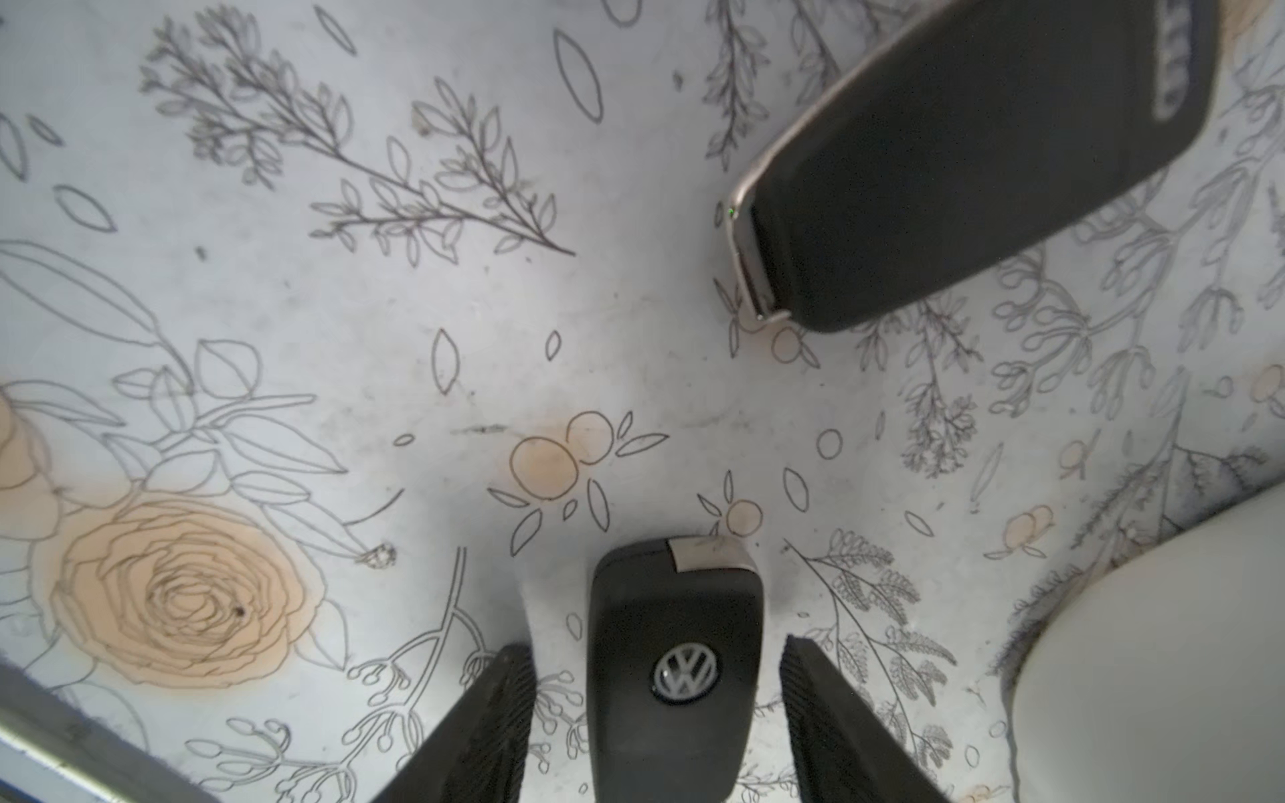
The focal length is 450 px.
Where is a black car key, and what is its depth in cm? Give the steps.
Pixel: (675, 597)
Endpoints: (587, 669), (757, 669)
Apparent size = 757 − 587 = 170 px
True size ≈ 3.4 cm
Distance = focal length × true size / apparent size = 450 × 3.4 / 170 = 9.0 cm
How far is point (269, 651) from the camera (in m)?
0.086
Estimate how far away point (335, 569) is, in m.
0.084
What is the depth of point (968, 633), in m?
0.121
